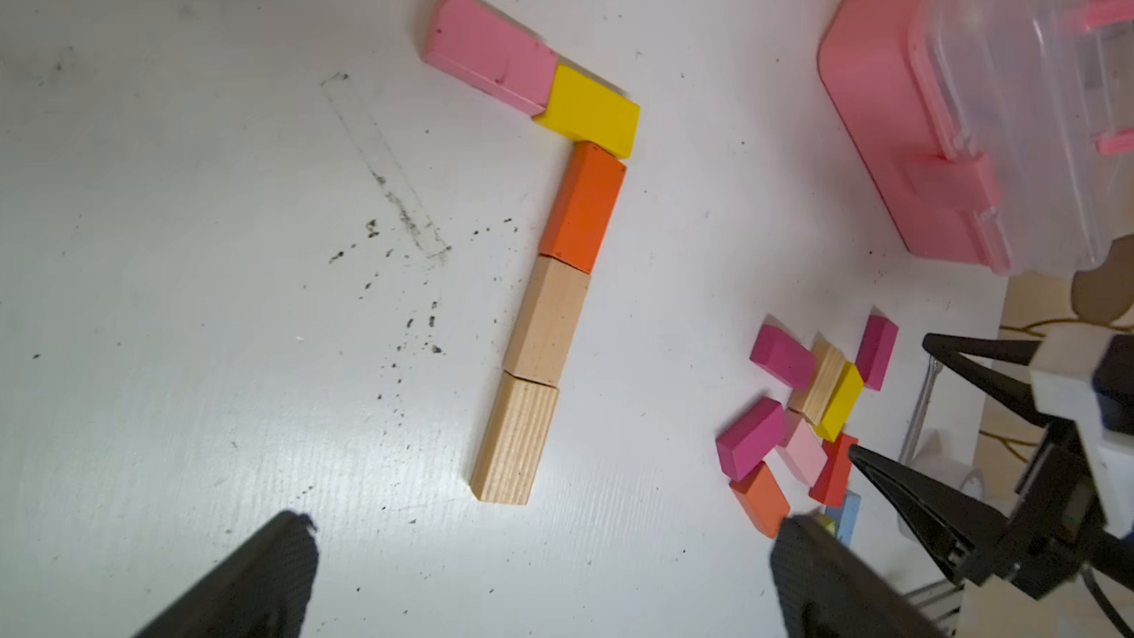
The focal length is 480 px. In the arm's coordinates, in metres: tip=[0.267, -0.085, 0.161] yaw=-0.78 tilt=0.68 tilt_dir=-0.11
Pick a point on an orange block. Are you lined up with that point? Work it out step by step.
Orange block: at (575, 231)
Spot straight below the gripper: (374, 365)
Error right in the image ≈ 0.098 m
Error up in the image ≈ 0.057 m
Image right, in the arm's axes = (cos(yaw), sin(yaw)) = (cos(-0.78), sin(-0.78)) = (0.711, -0.703)
Image up, in the arm's axes = (-sin(yaw), cos(yaw)) = (0.703, 0.711)
Move = error right × image right + error up × image up = 0.098 × (0.711, -0.703) + 0.057 × (0.703, 0.711) = (0.110, -0.028) m
Target = tip + move = (0.267, -0.085) + (0.110, -0.028) = (0.377, -0.113) m
Length of the move = √(0.110² + (-0.028)²) = 0.114 m
Lined up (within 0.02 m)? 0.114 ≥ 0.02, so no
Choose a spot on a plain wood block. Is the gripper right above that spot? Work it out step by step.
Plain wood block: at (523, 409)
Spot straight below the gripper: (374, 365)
Error right in the image ≈ 0.069 m
Error up in the image ≈ -0.027 m
Image right, in the arm's axes = (cos(yaw), sin(yaw)) = (cos(-0.78), sin(-0.78)) = (0.711, -0.703)
Image up, in the arm's axes = (-sin(yaw), cos(yaw)) = (0.703, 0.711)
Move = error right × image right + error up × image up = 0.069 × (0.711, -0.703) + (-0.027) × (0.703, 0.711) = (0.030, -0.068) m
Target = tip + move = (0.267, -0.085) + (0.030, -0.068) = (0.297, -0.153) m
Length of the move = √(0.030² + (-0.068)²) = 0.074 m
Lined up (within 0.02 m)? 0.074 ≥ 0.02, so no
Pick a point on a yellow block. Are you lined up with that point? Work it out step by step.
Yellow block: at (589, 112)
Spot straight below the gripper: (374, 365)
Error right in the image ≈ 0.105 m
Error up in the image ≈ 0.115 m
Image right, in the arm's axes = (cos(yaw), sin(yaw)) = (cos(-0.78), sin(-0.78)) = (0.711, -0.703)
Image up, in the arm's axes = (-sin(yaw), cos(yaw)) = (0.703, 0.711)
Move = error right × image right + error up × image up = 0.105 × (0.711, -0.703) + 0.115 × (0.703, 0.711) = (0.155, 0.008) m
Target = tip + move = (0.267, -0.085) + (0.155, 0.008) = (0.422, -0.077) m
Length of the move = √(0.155² + 0.008²) = 0.155 m
Lined up (within 0.02 m)? 0.155 ≥ 0.02, so no
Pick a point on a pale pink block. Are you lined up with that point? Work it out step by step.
Pale pink block: at (480, 47)
Spot straight below the gripper: (374, 365)
Error right in the image ≈ 0.044 m
Error up in the image ≈ 0.135 m
Image right, in the arm's axes = (cos(yaw), sin(yaw)) = (cos(-0.78), sin(-0.78)) = (0.711, -0.703)
Image up, in the arm's axes = (-sin(yaw), cos(yaw)) = (0.703, 0.711)
Move = error right × image right + error up × image up = 0.044 × (0.711, -0.703) + 0.135 × (0.703, 0.711) = (0.126, 0.065) m
Target = tip + move = (0.267, -0.085) + (0.126, 0.065) = (0.393, -0.020) m
Length of the move = √(0.126² + 0.065²) = 0.142 m
Lined up (within 0.02 m)? 0.142 ≥ 0.02, so no
